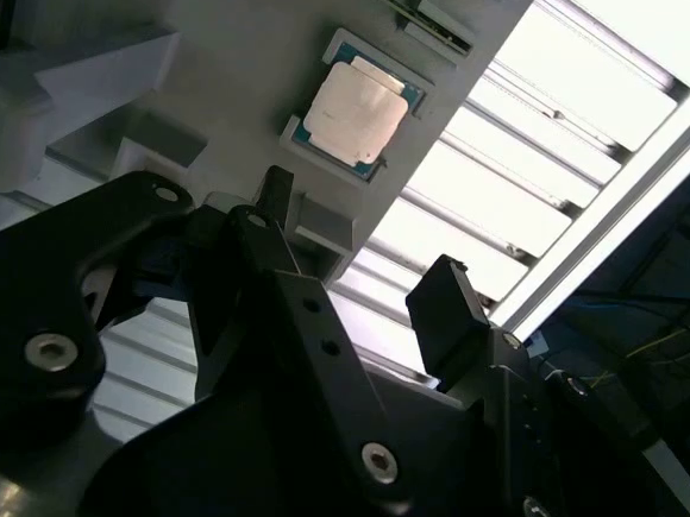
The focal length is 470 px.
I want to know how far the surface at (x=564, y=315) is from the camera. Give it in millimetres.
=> 1296 mm.
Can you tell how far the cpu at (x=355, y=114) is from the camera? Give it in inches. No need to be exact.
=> 9 in.
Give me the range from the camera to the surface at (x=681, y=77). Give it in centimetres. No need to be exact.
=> 25 cm.
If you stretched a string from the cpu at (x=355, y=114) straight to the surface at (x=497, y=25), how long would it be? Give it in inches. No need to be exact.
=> 3 in.
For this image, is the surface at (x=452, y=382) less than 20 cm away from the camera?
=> Yes.
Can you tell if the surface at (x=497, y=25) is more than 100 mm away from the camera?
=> Yes.
